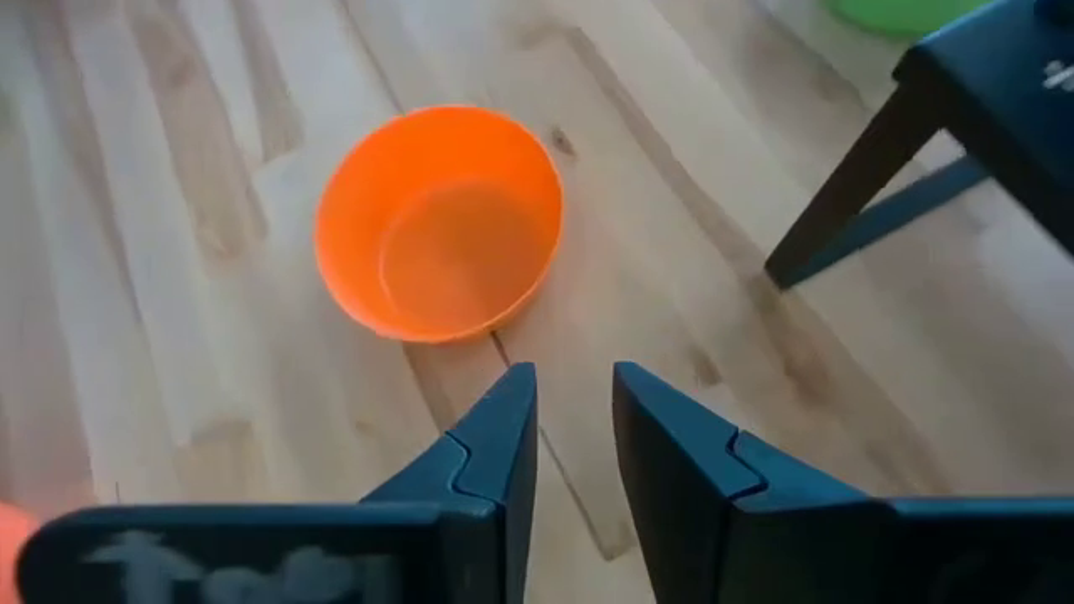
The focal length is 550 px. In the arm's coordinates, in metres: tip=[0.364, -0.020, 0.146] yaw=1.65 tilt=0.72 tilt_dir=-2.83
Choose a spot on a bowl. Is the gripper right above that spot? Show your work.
Bowl: at (440, 244)
Spot straight below the gripper: (624, 449)
Gap right in the image: about -0.093 m
Gap up in the image: about 0.108 m
Image right, in the arm's axes = (cos(yaw), sin(yaw)) = (cos(1.65), sin(1.65)) = (-0.079, 0.997)
Image up, in the arm's axes = (-sin(yaw), cos(yaw)) = (-0.997, -0.079)
Move = gap right * image right + gap up * image up = -0.093 * (-0.079, 0.997) + 0.108 * (-0.997, -0.079) = (-0.100, -0.101) m
New position = tip + move = (0.364, -0.020) + (-0.100, -0.101) = (0.264, -0.121) m
Length of the move = sqrt((-0.100)^2 + (-0.101)^2) = 0.142 m
Lined up (within 0.02 m)? 0.142 >= 0.02, so no
